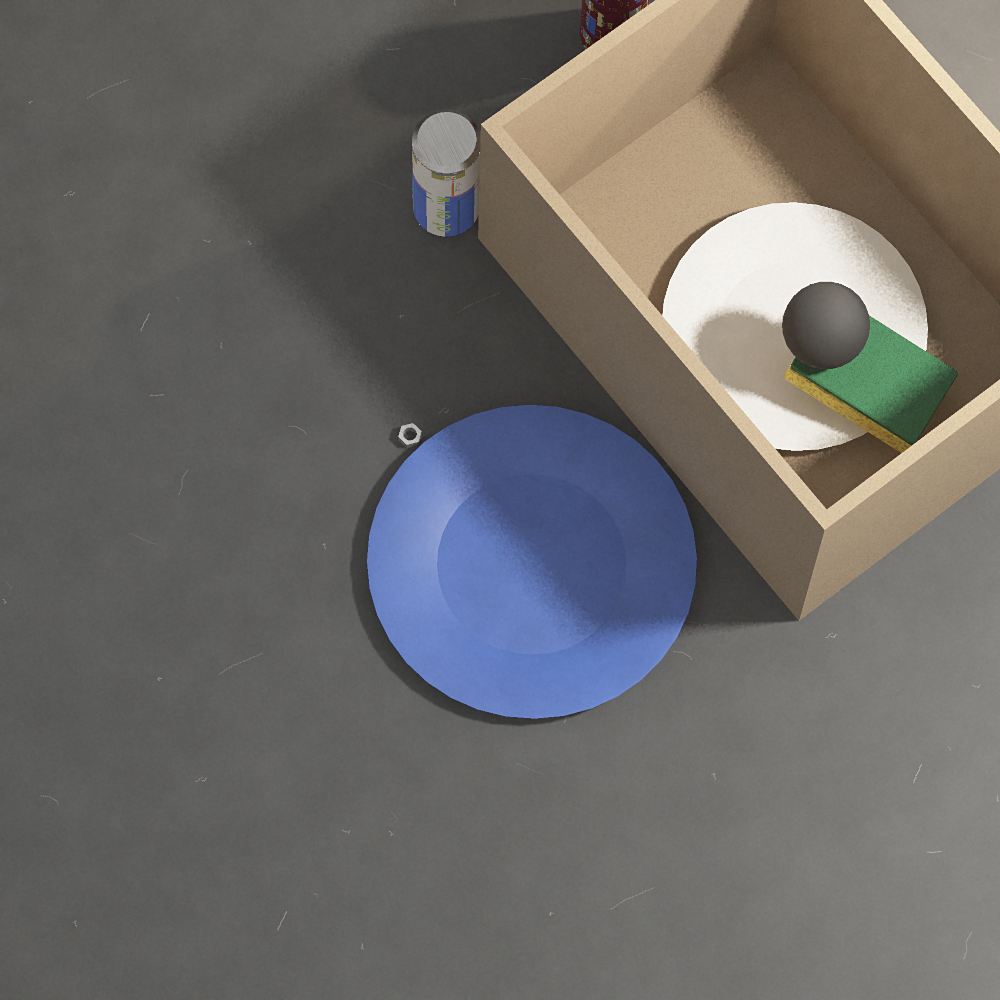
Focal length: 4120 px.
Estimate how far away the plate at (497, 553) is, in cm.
316.2
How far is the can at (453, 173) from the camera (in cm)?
313.6
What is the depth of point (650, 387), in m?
3.098
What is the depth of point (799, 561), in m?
3.050
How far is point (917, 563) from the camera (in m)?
3.169
